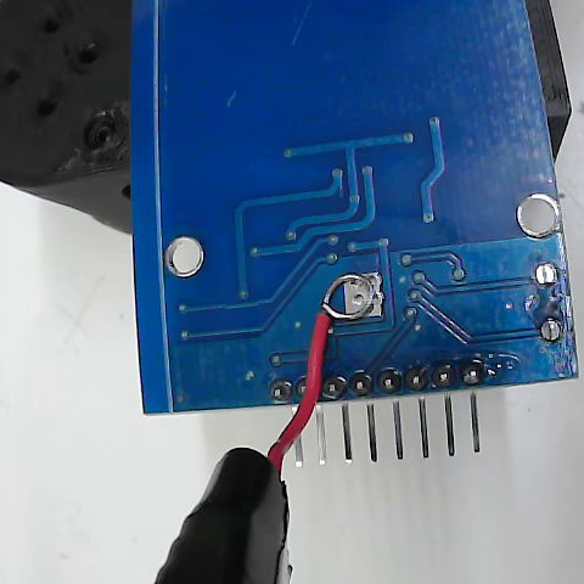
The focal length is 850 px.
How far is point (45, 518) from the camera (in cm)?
25.3
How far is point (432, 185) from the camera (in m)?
0.16
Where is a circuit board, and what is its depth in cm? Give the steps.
Location: (325, 140)
Endpoints: (133, 207), (554, 179)
Span in the image = √((554 - 133)² + (207 - 179)²) = 422 px
Physical span ≈ 8.6 cm
Depth = focal length · physical span / span in the image = 850 · 8.6 / 422 = 17.3 cm
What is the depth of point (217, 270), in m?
0.17
